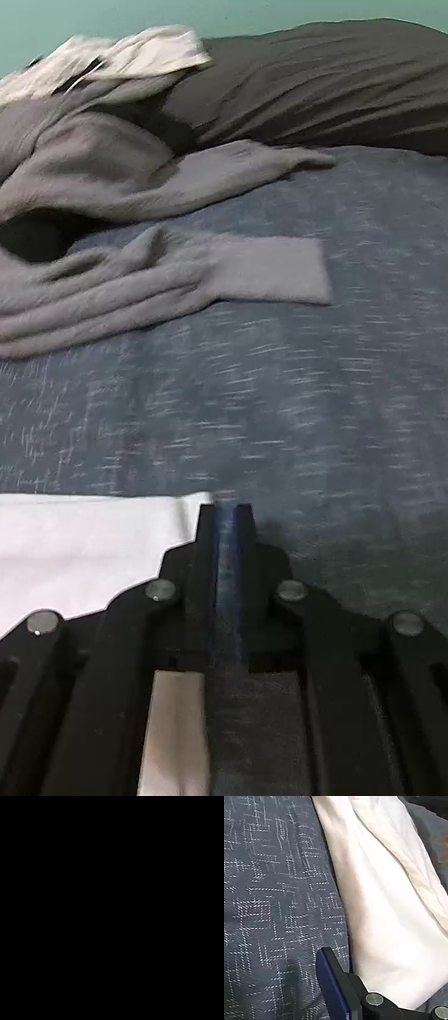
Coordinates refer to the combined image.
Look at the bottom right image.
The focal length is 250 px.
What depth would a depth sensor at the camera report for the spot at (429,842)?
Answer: Approx. 44.5 cm
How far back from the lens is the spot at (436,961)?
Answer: Approx. 21.6 cm
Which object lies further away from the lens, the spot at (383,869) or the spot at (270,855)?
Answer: The spot at (383,869)
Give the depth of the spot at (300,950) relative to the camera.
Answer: Approx. 15.7 cm
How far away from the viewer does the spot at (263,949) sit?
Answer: Approx. 13.8 cm
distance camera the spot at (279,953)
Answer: Approx. 14.5 cm
